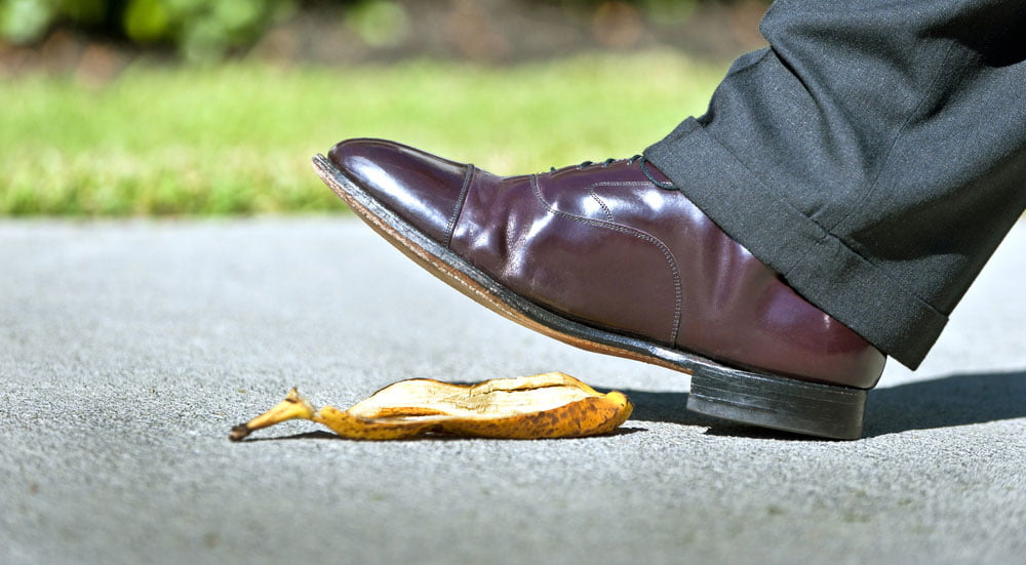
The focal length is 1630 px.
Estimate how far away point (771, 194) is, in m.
0.759
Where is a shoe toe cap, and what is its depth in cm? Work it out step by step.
Pixel: (404, 182)
Opposite edges: (336, 145), (457, 208)
Size in the image = sqrt((457 - 336)^2 + (208 - 145)^2) = 136 px
Actual size ≈ 6.7 cm
Depth = focal length * actual size / size in the image = 1630 * 6.7 / 136 = 80.3 cm
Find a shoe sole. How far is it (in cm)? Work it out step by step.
Pixel: (703, 372)
Opposite edges: (313, 163), (855, 438)
Size in the image = sqrt((855 - 313)^2 + (438 - 163)^2) = 608 px
Actual size ≈ 29.2 cm
Depth = focal length * actual size / size in the image = 1630 * 29.2 / 608 = 78.3 cm
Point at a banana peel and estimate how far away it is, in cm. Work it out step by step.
Pixel: (463, 409)
Opposite edges: (232, 431), (632, 406)
Size in the image = sqrt((632 - 232)^2 + (431 - 406)^2) = 401 px
Actual size ≈ 18.6 cm
Depth = focal length * actual size / size in the image = 1630 * 18.6 / 401 = 75.6 cm
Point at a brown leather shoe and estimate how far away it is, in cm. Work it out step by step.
Pixel: (618, 279)
Opposite edges: (318, 156), (872, 386)
Size in the image = sqrt((872 - 318)^2 + (386 - 156)^2) = 600 px
Actual size ≈ 28.9 cm
Depth = focal length * actual size / size in the image = 1630 * 28.9 / 600 = 78.5 cm
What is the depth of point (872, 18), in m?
0.753
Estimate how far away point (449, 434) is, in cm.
75.2
